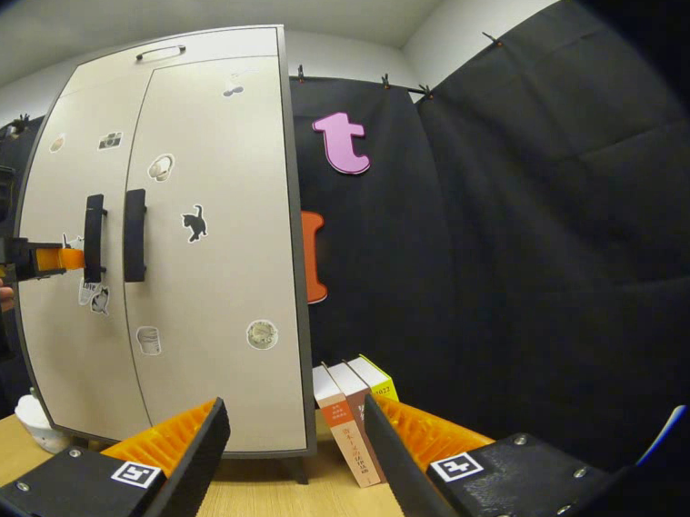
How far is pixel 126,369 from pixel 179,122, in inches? 18.5 in
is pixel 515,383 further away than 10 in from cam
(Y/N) Y
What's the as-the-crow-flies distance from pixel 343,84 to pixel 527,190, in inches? 33.1 in
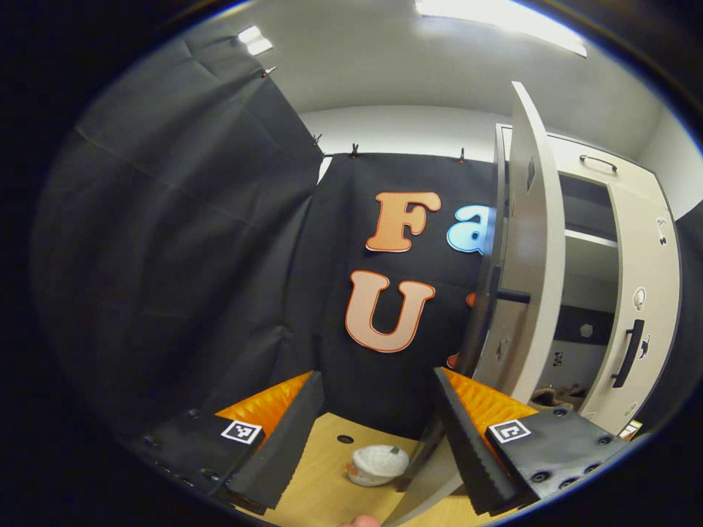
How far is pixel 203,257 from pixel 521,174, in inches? 27.8 in
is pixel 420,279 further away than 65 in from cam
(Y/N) N
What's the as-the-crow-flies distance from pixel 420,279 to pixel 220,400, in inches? 34.1 in
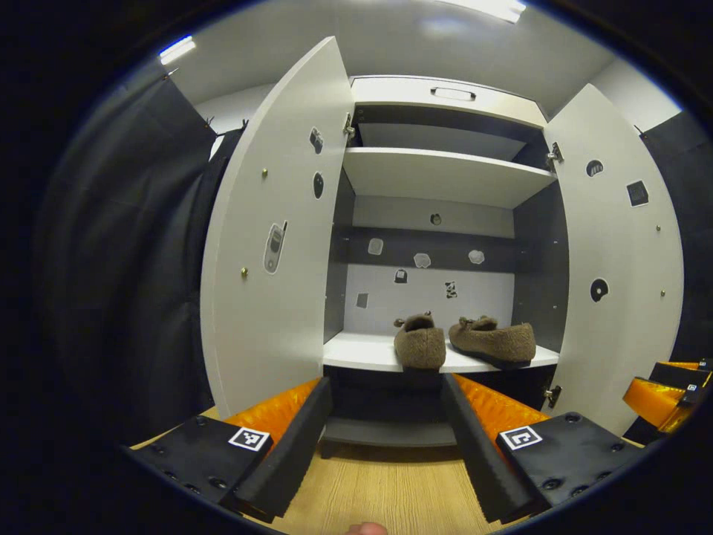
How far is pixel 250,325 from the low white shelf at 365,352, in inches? 12.8 in
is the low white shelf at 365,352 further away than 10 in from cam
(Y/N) Y
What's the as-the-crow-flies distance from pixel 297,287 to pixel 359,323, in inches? 16.9 in
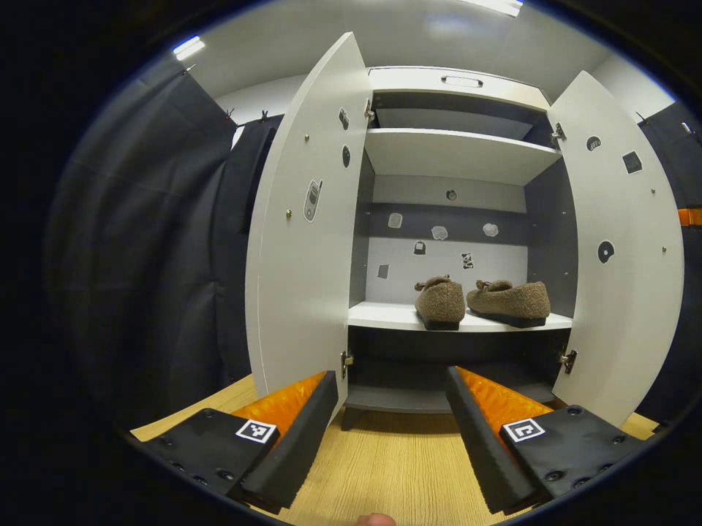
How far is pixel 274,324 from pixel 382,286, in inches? 24.0 in
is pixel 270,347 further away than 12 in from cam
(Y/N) N
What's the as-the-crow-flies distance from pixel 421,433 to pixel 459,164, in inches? 30.9 in
